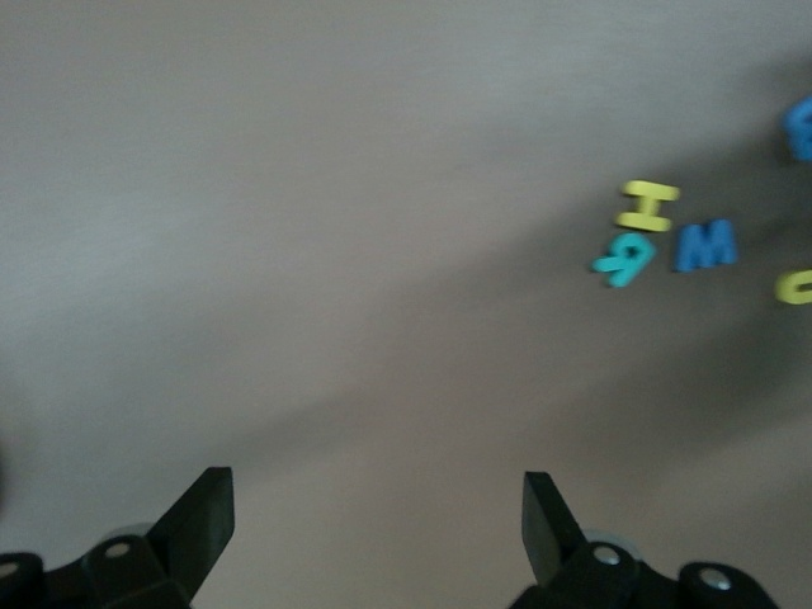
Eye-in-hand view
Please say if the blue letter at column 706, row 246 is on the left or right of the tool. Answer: right
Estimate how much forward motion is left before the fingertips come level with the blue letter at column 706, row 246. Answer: 17.4 centimeters
